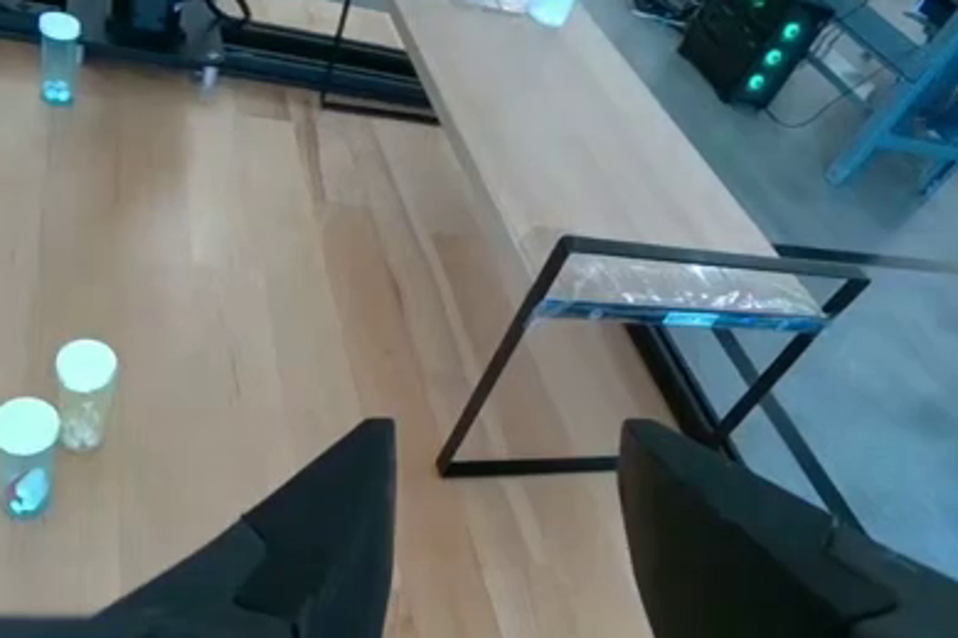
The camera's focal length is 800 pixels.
my fingertips and the white cap at pixel [25, 422]: how far apart in m? Answer: 0.301
